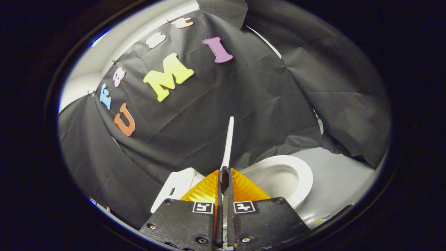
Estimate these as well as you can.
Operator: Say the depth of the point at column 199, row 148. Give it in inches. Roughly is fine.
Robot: 41
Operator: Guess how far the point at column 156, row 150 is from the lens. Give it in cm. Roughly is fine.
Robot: 98
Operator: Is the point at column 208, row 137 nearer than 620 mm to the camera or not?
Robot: no
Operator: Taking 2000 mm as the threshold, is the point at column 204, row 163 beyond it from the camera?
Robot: no
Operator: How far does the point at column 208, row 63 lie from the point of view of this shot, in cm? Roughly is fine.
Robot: 75
